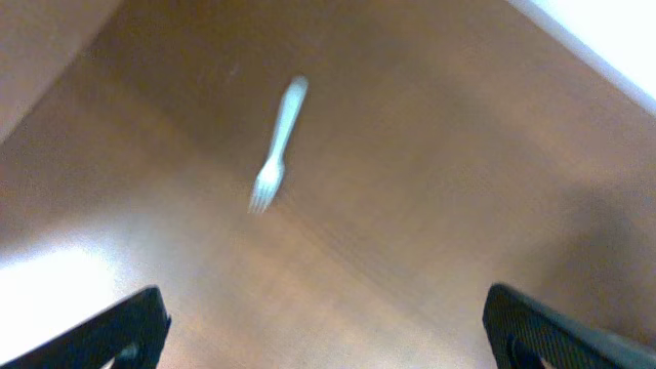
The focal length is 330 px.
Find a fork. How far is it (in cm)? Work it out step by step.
Pixel: (275, 149)
Edge pixels: (259, 211), (301, 76)
Apparent size = √((301 − 259)² + (211 − 76)²) = 141 px
Actual size ≈ 18.0 cm
Depth = focal length × actual size / apparent size = 330 × 18.0 / 141 = 42.1 cm
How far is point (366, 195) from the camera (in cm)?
42.4
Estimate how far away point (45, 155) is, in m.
0.413
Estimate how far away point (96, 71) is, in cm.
41.8
